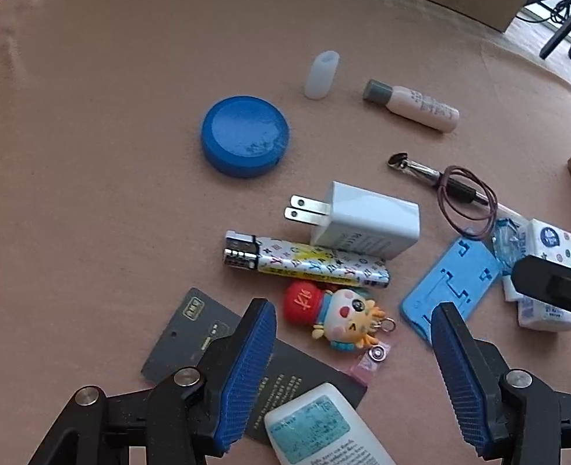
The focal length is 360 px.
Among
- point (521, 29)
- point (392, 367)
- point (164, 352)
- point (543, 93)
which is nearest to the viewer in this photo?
point (164, 352)

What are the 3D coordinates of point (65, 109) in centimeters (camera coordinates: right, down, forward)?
(-14.2, -7.2, 18.5)

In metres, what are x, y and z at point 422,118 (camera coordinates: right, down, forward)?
(0.096, -0.081, 0.234)

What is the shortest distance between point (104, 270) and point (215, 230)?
0.062 meters

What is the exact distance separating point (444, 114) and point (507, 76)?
172mm

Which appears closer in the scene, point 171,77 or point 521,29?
point 171,77

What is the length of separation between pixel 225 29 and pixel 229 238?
0.557 ft

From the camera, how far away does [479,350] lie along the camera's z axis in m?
0.081

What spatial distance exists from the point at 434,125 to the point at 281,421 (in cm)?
21.8

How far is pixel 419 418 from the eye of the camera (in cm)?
16.5

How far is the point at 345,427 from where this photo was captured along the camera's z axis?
13.8cm

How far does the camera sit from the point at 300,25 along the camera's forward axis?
0.258 m

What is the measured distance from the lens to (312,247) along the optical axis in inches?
7.02

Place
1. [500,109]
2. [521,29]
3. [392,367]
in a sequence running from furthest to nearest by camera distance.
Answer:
[521,29], [500,109], [392,367]

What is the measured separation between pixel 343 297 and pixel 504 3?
1.416 ft

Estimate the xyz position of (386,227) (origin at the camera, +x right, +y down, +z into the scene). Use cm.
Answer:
(4.7, -0.2, 16.4)

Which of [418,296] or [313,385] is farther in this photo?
[418,296]

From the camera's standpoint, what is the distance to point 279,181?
0.200 meters

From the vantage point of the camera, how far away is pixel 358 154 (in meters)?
0.219

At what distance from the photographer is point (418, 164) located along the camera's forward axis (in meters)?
0.217

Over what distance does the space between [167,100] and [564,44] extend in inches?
26.92

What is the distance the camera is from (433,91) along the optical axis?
263 mm

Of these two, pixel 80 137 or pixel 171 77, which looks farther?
pixel 171 77
